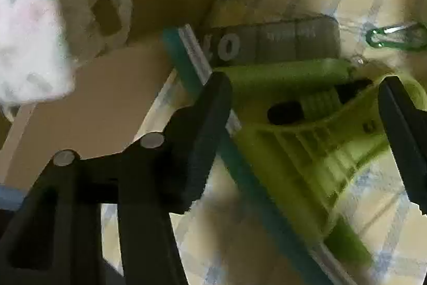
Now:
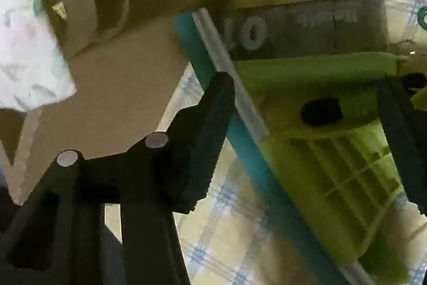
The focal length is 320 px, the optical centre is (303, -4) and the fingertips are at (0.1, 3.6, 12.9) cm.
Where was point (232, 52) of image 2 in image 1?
[211, 62]
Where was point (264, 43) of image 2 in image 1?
[237, 55]
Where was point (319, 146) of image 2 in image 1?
[285, 138]
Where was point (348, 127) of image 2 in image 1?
[309, 123]
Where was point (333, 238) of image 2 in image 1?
[301, 222]
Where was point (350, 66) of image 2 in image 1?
[311, 72]
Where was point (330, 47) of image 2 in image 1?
[293, 57]
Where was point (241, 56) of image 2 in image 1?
[219, 65]
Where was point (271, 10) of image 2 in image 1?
[244, 28]
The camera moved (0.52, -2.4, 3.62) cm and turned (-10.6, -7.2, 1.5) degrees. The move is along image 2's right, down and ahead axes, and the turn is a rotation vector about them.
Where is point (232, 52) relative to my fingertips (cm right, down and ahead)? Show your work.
Same point in image 1: (211, 62)
Lens distortion: small
Without the rotation = (211, 62) rotated by (10.6, 7.2, -1.5) degrees = (256, 3)
Shift in y = 3 - 52 = -49 px
Pixels from centre = 3 - (-4) = 7 px
Depth = (focal length * move down - pixels from centre * move ahead) / shift = (320 * (-2.4) - 7 * 3.62) / (-49) = (-768 - 25.34) / (-49) = -793.34 / (-49) = 16.2 cm
Right of the camera = (x - centre x) * depth / focal length = (232 - 303) * 16.2 / 320 = -3.6 cm
Down from the camera = (y - centre y) * depth / focal length = (52 - (-4)) * 16.2 / 320 = 2.8 cm
Offset = (right, down, depth) - fingertips = (-3.6, 2.8, 16.2) - (0.1, 3.6, 12.9) = (-3.7, -0.8, 3.3) cm
Between the fingers? no
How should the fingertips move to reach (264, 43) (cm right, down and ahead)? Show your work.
Same point in image 1: (237, 55)
Lens distortion: small
Without the rotation = (237, 55) rotated by (10.6, 7.2, -1.5) degrees = (280, -4)
Shift in y = -4 - 43 = -47 px
Pixels from centre = -4 - (-4) = 0 px
Depth = (focal length * move down - pixels from centre * move ahead) / shift = (320 * (-2.4) - 0 * 3.62) / (-47) = (-768 - 0) / (-47) = -768 / (-47) = 16.3 cm
Right of the camera = (x - centre x) * depth / focal length = (264 - 303) * 16.3 / 320 = -2.0 cm
Down from the camera = (y - centre y) * depth / focal length = (43 - (-4)) * 16.3 / 320 = 2.4 cm
Offset = (right, down, depth) - fingertips = (-2.0, 2.4, 16.3) - (0.1, 3.6, 12.9) = (-2.1, -1.2, 3.4) cm
Between the fingers? no
